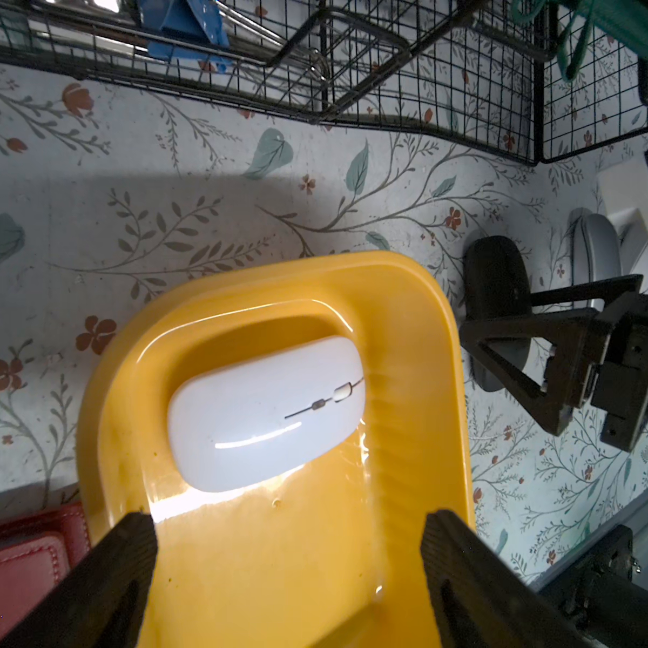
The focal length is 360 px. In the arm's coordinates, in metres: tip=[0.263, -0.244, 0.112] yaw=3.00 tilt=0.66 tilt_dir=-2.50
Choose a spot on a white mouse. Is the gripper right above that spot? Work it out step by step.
White mouse: pixel (261, 414)
Going straight down, the gripper lands at: (201, 442)
Offset right in the image ≈ 0.026 m
Offset up in the image ≈ 0.009 m
Image right, in the arm's axes = (cos(yaw), sin(yaw)) = (cos(3.00), sin(3.00)) = (-0.990, 0.141)
Image up, in the arm's axes = (-sin(yaw), cos(yaw)) = (-0.141, -0.990)
Move = offset right × image right + offset up × image up = 0.026 × (-0.990, 0.141) + 0.009 × (-0.141, -0.990) = (-0.027, -0.005) m
New position = tip + move = (0.263, -0.244) + (-0.027, -0.005) = (0.236, -0.249) m
Distance to move = √((-0.027)² + (-0.005)²) = 0.027 m
Lined up (within 0.02 m)? 0.027 ≥ 0.02, so no
